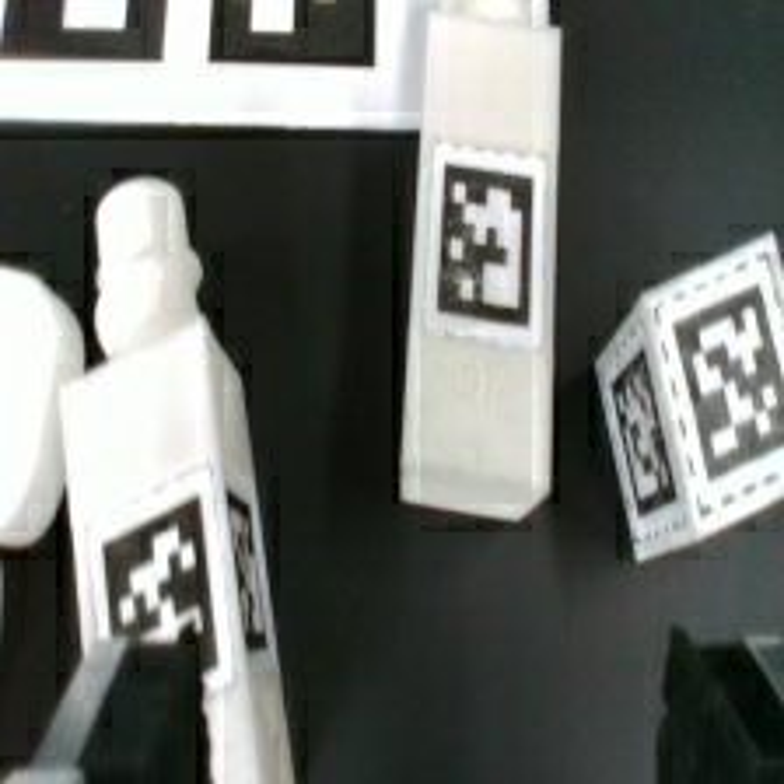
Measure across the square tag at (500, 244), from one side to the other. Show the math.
True span ≈ 2.4 cm
Edge pixels: (428, 243), (540, 246)
Apparent span = √((540 - 428)² + (246 - 243)²) = 112 px
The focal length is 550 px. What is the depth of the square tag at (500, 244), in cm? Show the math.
Depth = focal length × true span / apparent span = 550 × 2.4 / 112 = 11.8 cm
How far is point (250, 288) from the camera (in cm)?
15.0
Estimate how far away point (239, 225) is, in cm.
15.2
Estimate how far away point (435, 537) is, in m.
0.140
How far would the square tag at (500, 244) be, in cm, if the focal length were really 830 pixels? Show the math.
Depth = focal length × true span / apparent span = 830 × 2.4 / 112 = 17.8 cm
